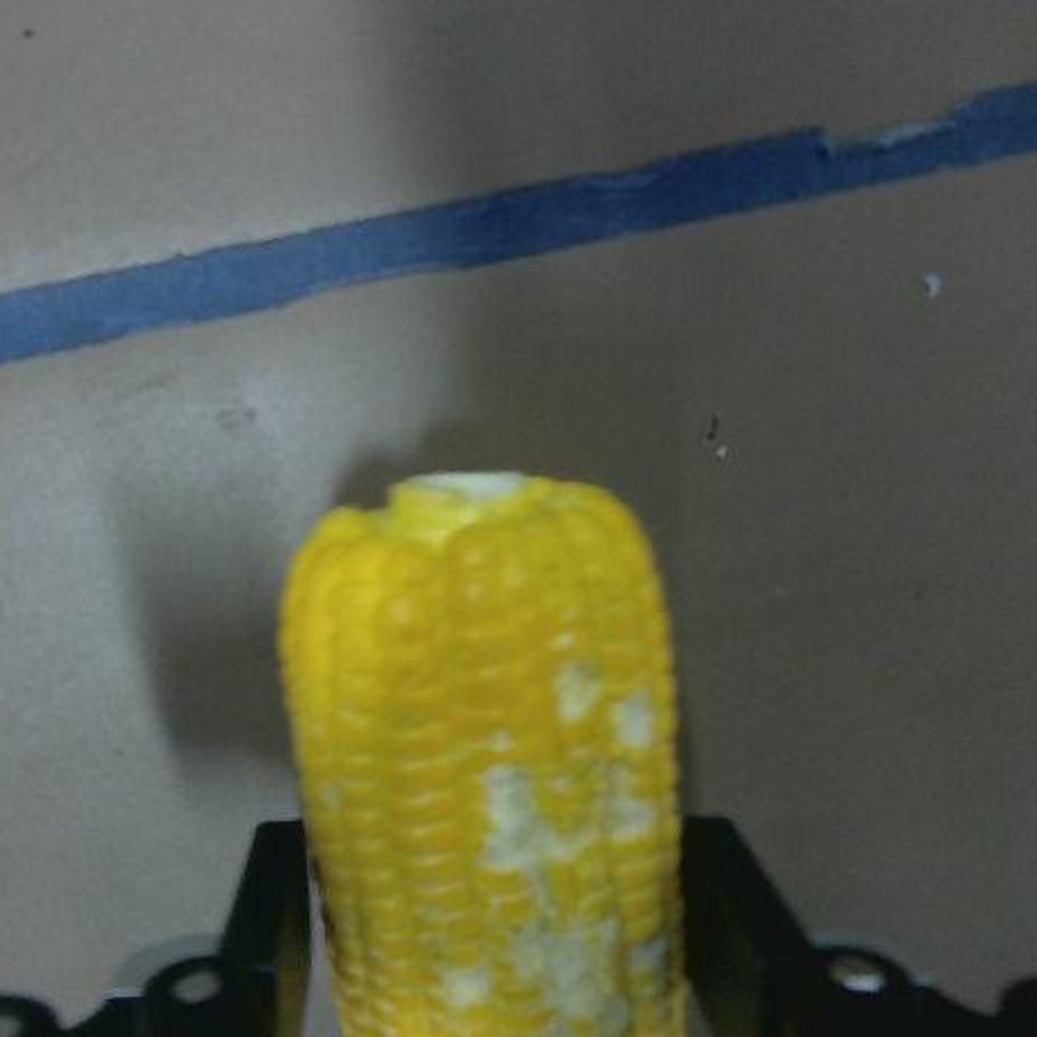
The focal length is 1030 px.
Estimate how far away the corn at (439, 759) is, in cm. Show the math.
Actual size ≈ 4.9 cm
Edges: (296, 764), (676, 751)
Size in the image = sqrt((676 - 296)^2 + (764 - 751)^2) = 380 px
Depth = focal length * actual size / size in the image = 1030 * 4.9 / 380 = 13.3 cm
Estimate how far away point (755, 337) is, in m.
0.16
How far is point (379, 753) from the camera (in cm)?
12.6
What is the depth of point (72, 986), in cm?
17.9
